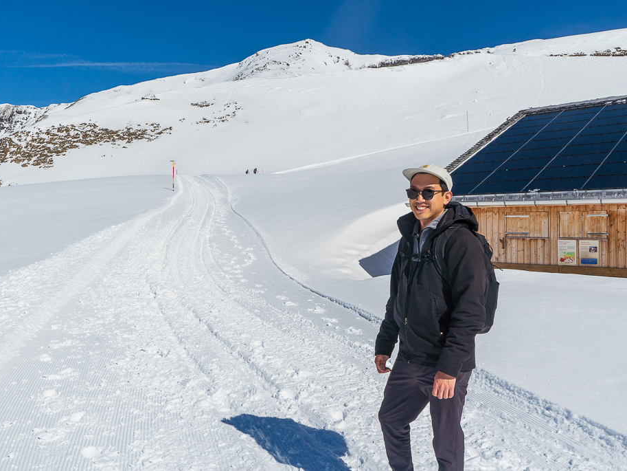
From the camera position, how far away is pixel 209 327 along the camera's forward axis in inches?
232

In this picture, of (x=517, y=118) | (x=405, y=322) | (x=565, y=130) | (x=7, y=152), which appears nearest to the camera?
(x=405, y=322)

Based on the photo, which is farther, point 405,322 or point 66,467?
point 66,467

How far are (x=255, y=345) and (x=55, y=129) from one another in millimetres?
51925

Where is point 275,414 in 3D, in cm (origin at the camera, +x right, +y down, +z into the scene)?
(-33, 154, 374)

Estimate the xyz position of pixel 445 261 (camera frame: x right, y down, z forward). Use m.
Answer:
(0.67, 0.13, 2.20)

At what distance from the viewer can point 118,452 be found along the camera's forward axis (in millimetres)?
3154

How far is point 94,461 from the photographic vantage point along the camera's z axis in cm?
305

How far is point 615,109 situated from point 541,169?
5.14 m

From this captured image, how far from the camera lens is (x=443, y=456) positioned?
2343 mm

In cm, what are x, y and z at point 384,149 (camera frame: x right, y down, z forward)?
(563, -684, 3464)

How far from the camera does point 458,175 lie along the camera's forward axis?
12084 millimetres

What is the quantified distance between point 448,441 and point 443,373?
0.45m

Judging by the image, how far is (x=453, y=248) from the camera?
215 centimetres

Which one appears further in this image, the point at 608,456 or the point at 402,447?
the point at 608,456

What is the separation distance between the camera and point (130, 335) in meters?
5.54

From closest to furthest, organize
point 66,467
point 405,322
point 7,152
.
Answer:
point 405,322 < point 66,467 < point 7,152

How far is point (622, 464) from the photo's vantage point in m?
3.04

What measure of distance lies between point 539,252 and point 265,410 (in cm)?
916

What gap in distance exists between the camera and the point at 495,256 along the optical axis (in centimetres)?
1124

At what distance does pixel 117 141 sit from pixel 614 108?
42678 mm

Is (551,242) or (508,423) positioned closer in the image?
(508,423)

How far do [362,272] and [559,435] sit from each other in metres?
8.30
